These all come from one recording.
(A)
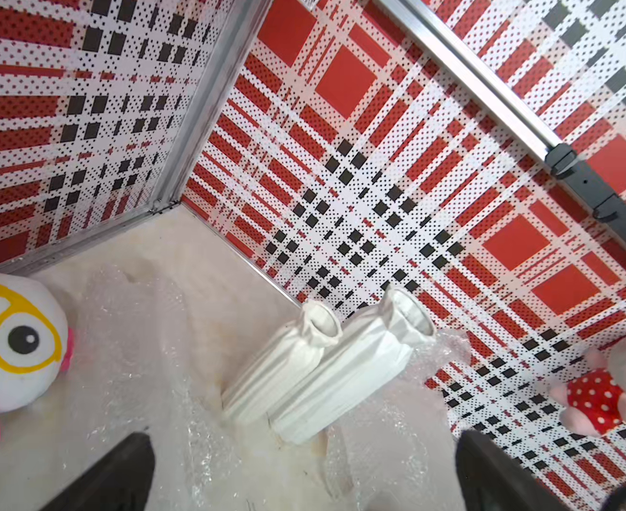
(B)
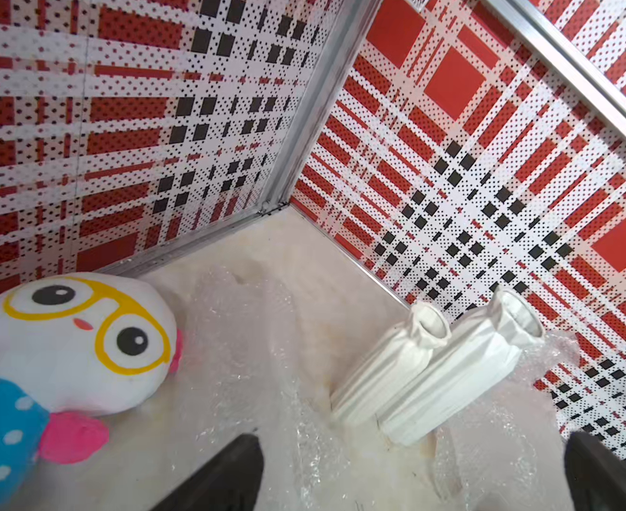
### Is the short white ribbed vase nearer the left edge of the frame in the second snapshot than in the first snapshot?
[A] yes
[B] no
B

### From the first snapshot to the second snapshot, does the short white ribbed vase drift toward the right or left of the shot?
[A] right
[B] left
A

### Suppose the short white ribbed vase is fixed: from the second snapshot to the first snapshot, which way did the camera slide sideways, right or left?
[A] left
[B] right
B

